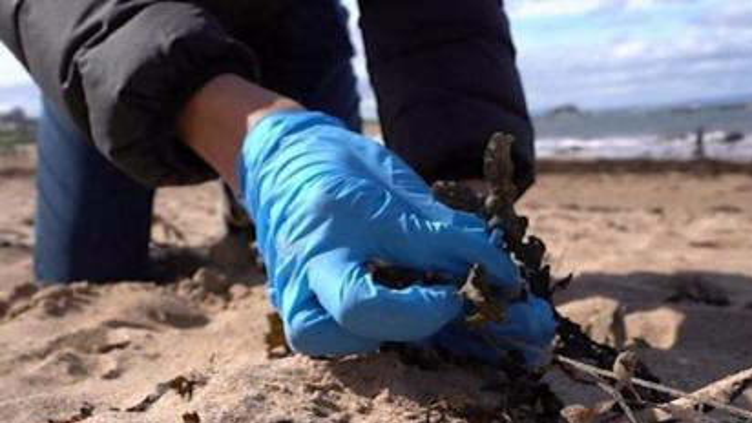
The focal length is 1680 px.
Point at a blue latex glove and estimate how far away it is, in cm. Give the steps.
Position in the image: (353, 228)
Endpoints: (247, 141), (451, 319)
Apparent size = sqrt((451 - 247)**2 + (319 - 141)**2) = 271 px
Real size ~ 14.7 cm
Depth = focal length * real size / apparent size = 1680 * 14.7 / 271 = 91.1 cm
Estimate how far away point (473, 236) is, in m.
0.907
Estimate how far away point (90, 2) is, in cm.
103.5
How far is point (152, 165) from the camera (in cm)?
103.6
